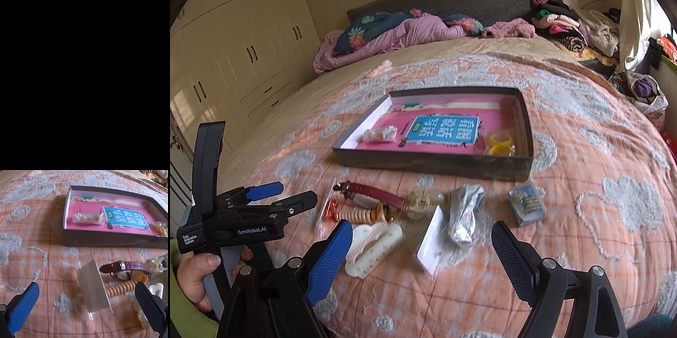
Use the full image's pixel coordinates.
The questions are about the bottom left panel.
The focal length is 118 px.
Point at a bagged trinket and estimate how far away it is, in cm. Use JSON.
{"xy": [87, 218], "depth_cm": 25.0}
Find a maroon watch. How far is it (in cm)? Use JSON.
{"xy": [125, 267], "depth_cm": 15.7}
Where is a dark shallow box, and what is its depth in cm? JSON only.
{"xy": [125, 242], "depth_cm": 21.8}
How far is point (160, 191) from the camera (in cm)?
55.4
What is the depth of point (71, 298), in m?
0.163
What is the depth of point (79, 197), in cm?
35.4
